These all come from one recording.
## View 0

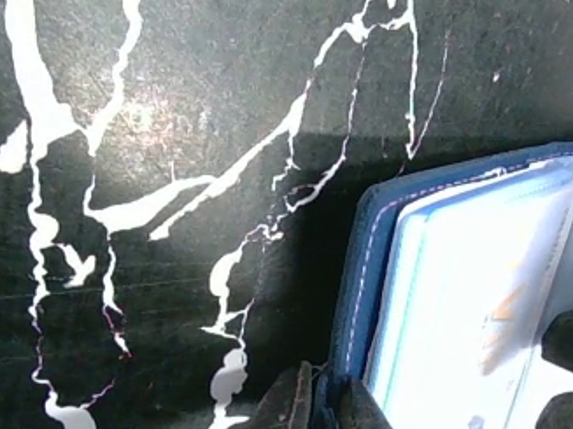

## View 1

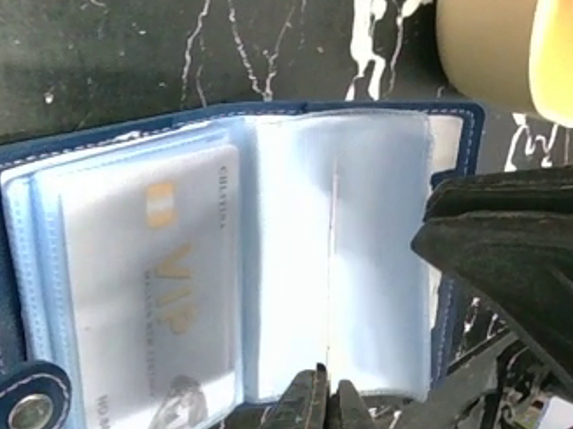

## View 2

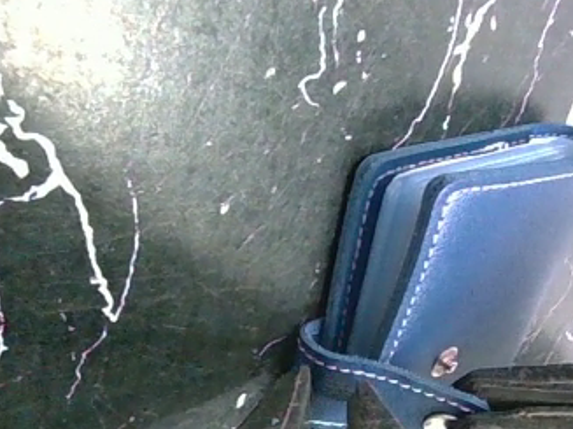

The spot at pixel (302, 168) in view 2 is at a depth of 128 mm.
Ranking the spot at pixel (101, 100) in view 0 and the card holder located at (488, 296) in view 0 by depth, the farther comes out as the card holder located at (488, 296) in view 0.
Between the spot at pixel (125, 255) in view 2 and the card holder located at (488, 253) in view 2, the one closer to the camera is the spot at pixel (125, 255) in view 2.
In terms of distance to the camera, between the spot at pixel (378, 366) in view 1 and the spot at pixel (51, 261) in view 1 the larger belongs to the spot at pixel (378, 366) in view 1.
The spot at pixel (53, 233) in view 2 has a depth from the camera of 102 mm.
